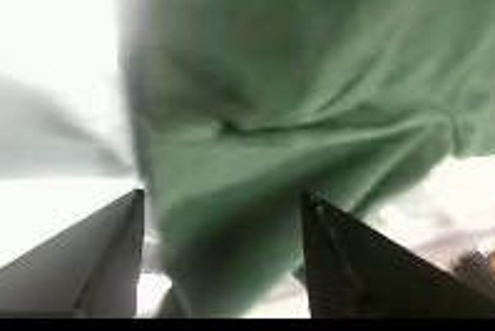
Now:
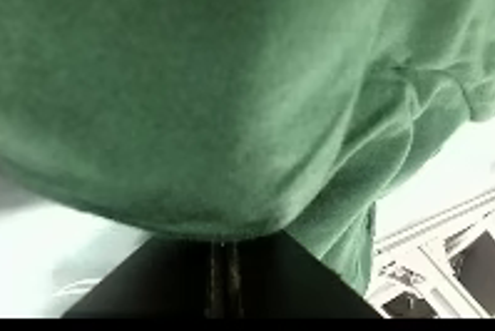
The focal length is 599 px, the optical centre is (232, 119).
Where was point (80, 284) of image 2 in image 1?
[155, 235]
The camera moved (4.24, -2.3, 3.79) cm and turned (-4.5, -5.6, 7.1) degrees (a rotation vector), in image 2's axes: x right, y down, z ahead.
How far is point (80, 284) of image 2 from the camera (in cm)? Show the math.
Match in image 1: (155, 235)
Lens distortion: small
Corrected for the turn = (155, 235) rotated by (4.5, 5.6, -7.1) degrees = (226, 191)
Parallax in x = 226 - 80 = 146 px
Pixels from centre = 226 - 232 = -6 px
Depth = (focal length * move right - pixels from centre * move ahead) / parallax = (599 * 4.24 - (-6) * 3.79) / 146 = (2539.76 - (-22.74)) / 146 = 2562.5 / 146 = 17.6 cm
